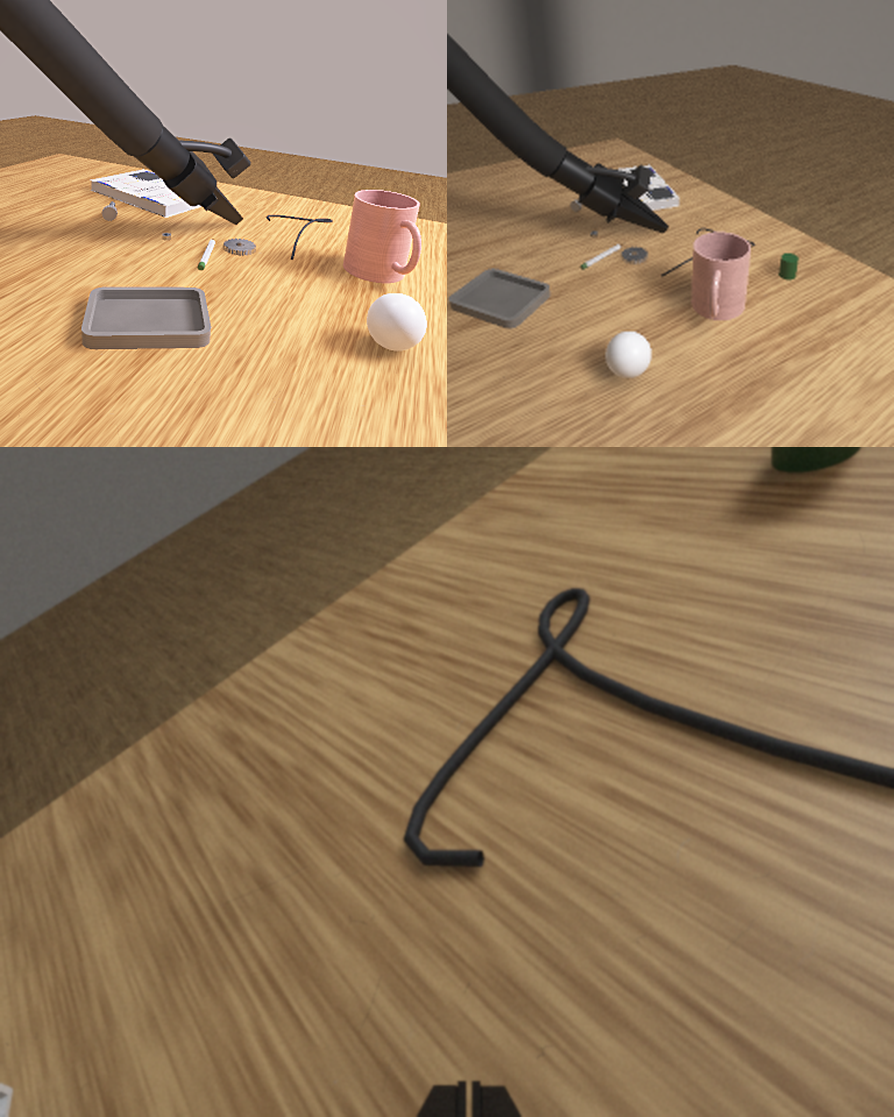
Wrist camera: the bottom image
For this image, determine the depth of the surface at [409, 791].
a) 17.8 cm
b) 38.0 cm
a
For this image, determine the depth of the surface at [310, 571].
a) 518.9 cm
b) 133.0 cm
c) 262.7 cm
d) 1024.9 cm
c
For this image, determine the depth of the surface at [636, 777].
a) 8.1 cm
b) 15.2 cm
b
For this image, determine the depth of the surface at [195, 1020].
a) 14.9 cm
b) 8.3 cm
a
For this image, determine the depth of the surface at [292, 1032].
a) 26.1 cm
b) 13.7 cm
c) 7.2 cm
b
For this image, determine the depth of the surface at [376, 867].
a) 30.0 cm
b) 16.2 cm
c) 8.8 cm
b
